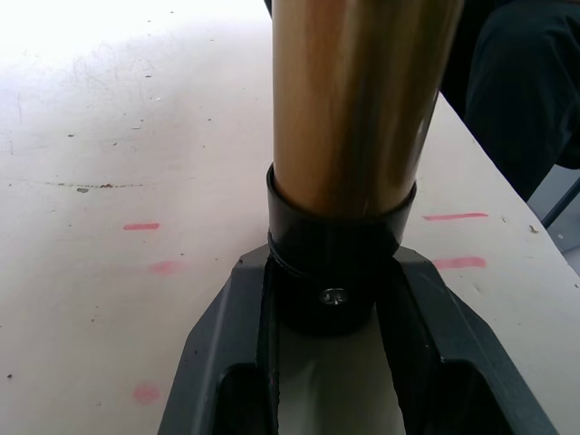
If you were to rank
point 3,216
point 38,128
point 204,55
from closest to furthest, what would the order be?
point 3,216
point 38,128
point 204,55

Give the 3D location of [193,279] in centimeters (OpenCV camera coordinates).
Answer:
(-2.9, 1.8, 10.6)

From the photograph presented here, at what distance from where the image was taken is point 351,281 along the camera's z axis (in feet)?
0.24

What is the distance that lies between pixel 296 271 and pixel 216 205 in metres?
0.06

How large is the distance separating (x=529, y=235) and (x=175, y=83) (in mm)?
185

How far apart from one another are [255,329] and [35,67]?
24.1 cm

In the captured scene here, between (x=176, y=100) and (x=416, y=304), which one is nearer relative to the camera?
(x=416, y=304)

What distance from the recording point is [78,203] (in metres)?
0.13

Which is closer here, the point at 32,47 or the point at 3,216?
the point at 3,216

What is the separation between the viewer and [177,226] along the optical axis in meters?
0.12

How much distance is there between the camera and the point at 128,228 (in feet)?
0.40

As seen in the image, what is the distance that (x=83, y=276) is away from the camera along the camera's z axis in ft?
0.35

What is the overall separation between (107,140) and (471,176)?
6.30 inches

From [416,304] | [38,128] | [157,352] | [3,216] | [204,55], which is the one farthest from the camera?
[204,55]

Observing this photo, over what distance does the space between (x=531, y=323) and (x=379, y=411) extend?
5.3 cm

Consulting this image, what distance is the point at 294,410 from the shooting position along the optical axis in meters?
0.08

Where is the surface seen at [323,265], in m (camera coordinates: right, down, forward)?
(0.007, 0.009, 0.070)

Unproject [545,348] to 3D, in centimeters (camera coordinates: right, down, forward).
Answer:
(6.8, 3.4, 9.3)

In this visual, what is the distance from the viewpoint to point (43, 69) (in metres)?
0.21

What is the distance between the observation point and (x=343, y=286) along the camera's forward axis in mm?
74

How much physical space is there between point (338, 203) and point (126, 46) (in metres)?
0.24

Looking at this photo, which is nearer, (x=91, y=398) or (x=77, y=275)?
(x=91, y=398)

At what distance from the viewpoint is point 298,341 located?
0.288ft
